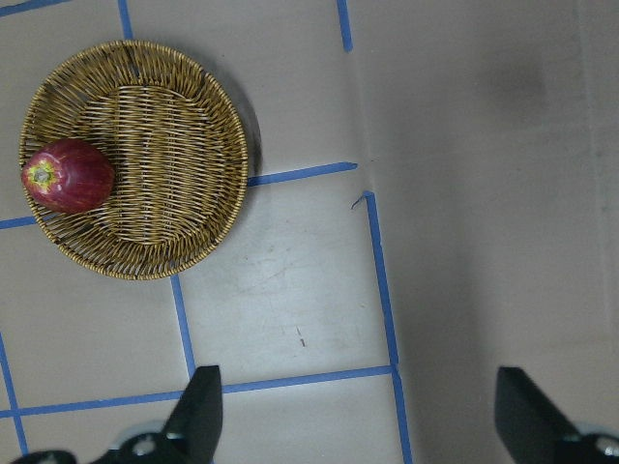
Q: Depth-wise, which is further back, the spot at <45, 421> or the spot at <590, 83>?
(A) the spot at <45, 421>
(B) the spot at <590, 83>
A: A
Q: Next, the distance between the spot at <590, 83> and the spot at <406, 48>.
(A) 19 cm
(B) 32 cm
A: A
Q: Say whether the spot at <376, 279> is located less than 80 cm from the camera that shot this.
(A) Yes
(B) No
A: A
Q: What's the z-distance of the spot at <297, 157> from the camera?
(A) 25 cm
(B) 50 cm
(C) 7 cm
(D) 13 cm
A: B
Q: depth from camera for the spot at <406, 48>
(A) 70 cm
(B) 48 cm
A: B
Q: So how far away from us is the spot at <48, 250> in this picture?
(A) 53 cm
(B) 35 cm
A: A
Q: Is the spot at <373, 403> at less than 92 cm from the camera?
(A) No
(B) Yes
A: B
